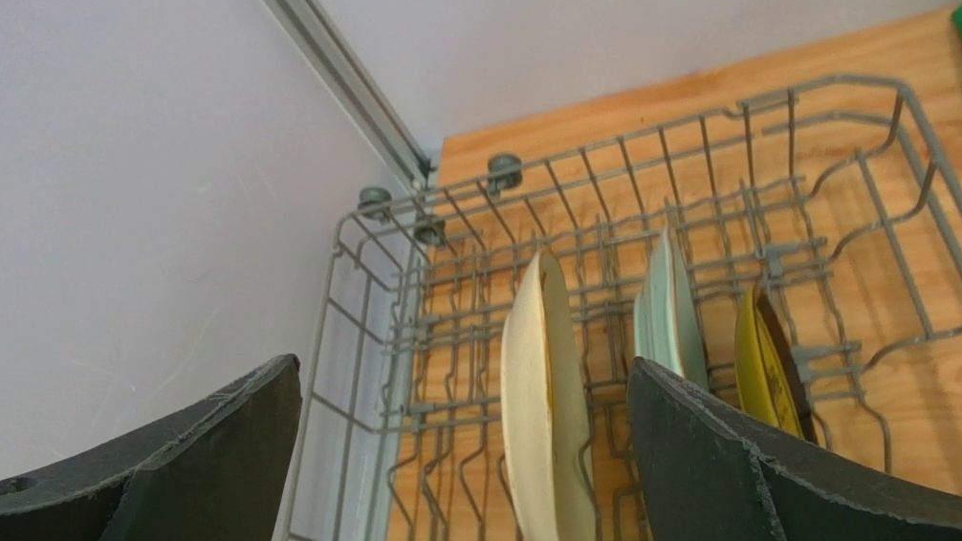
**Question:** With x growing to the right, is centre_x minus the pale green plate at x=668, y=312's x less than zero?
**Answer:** yes

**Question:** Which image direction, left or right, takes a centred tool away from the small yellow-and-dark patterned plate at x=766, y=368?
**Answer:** left

